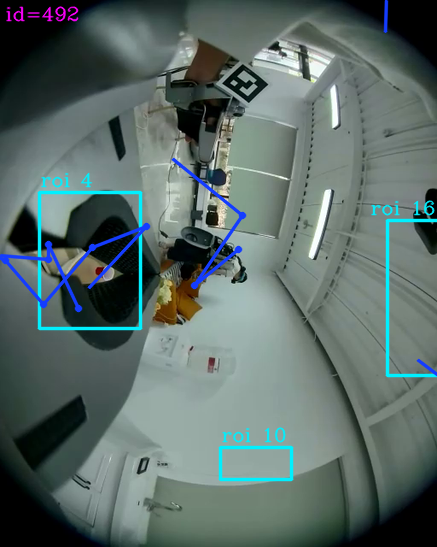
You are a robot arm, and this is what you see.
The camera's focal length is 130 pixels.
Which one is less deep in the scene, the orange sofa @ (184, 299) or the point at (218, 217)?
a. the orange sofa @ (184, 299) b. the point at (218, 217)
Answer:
a
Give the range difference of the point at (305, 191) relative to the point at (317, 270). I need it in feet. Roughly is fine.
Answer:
2 ft
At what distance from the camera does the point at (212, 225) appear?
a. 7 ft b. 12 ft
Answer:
b
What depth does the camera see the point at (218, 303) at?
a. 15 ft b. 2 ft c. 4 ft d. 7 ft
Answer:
d
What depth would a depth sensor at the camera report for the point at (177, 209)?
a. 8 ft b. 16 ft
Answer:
a
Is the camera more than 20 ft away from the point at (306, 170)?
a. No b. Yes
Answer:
a
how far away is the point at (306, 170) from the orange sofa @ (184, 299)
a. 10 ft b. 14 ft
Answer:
b
